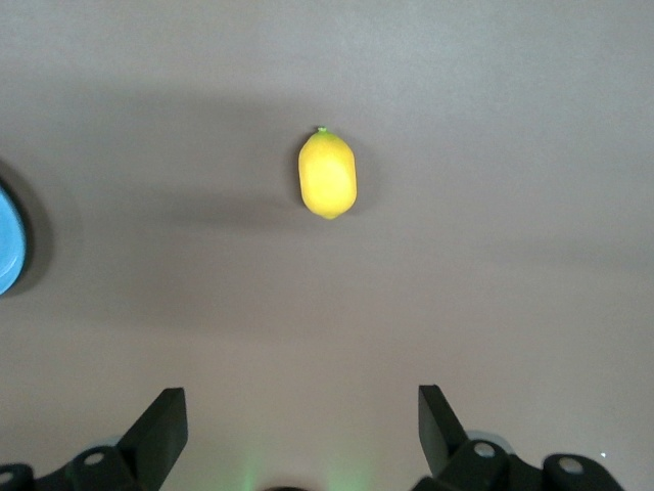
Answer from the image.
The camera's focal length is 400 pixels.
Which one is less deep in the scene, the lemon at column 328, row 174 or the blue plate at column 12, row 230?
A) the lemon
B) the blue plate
A) the lemon
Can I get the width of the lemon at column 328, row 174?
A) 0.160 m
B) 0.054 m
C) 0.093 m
B) 0.054 m
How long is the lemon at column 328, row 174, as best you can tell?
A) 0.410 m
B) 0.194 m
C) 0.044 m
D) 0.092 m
D) 0.092 m
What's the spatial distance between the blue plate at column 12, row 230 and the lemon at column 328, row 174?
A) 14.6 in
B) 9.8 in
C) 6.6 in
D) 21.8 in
A) 14.6 in
